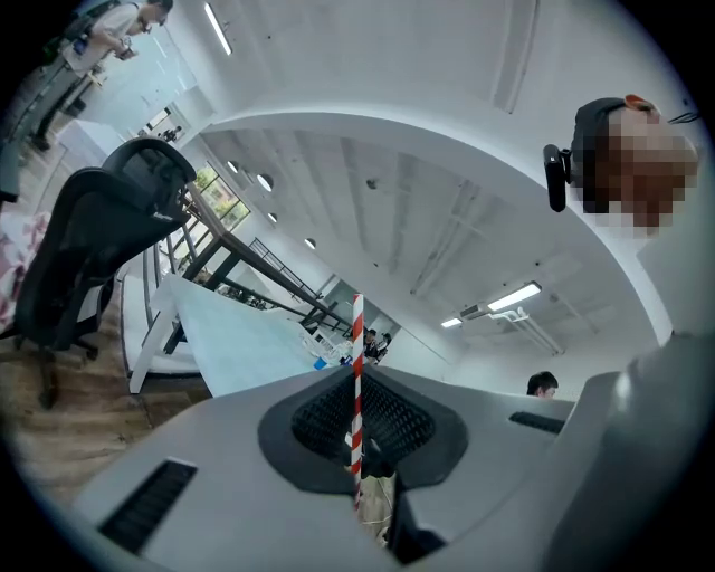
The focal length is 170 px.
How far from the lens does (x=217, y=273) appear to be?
86.4 centimetres

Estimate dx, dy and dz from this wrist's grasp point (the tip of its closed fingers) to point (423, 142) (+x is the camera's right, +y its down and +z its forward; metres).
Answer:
(0.430, -0.966, 0.754)

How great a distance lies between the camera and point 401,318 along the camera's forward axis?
630.0cm

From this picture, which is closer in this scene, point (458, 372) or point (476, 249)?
point (476, 249)

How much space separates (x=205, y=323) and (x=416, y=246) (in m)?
4.311

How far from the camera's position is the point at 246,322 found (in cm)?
77.9

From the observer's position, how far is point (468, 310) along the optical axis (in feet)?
11.580

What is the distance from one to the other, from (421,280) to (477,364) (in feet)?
11.027

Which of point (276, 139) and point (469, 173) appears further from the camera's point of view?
point (276, 139)

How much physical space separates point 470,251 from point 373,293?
4.133m

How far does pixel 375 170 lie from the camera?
300.8 centimetres

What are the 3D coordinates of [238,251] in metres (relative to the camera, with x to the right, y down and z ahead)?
(-0.691, -0.184, 0.871)

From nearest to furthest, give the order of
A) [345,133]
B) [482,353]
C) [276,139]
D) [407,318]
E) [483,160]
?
[483,160] < [345,133] < [276,139] < [482,353] < [407,318]

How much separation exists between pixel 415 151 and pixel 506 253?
2.657 m

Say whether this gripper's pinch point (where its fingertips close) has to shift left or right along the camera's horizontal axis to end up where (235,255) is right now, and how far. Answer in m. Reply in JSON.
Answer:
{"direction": "left", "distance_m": 0.735}

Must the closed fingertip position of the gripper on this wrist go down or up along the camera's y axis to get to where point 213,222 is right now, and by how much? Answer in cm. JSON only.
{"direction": "up", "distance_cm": 41.0}

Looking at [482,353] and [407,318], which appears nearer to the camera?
[482,353]

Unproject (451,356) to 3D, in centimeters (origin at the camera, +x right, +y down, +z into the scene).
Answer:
(365.3, 282.0, 566.0)

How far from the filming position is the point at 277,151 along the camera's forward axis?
4.019 m

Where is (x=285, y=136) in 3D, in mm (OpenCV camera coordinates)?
(-1845, -3833, 3406)

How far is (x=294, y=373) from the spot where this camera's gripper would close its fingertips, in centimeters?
77.7

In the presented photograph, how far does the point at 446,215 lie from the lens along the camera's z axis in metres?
2.766

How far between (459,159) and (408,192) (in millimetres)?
2418

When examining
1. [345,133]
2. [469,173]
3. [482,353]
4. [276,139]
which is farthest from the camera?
[482,353]

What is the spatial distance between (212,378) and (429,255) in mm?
4381

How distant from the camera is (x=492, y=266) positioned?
9.271ft

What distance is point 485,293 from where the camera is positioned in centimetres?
349.8
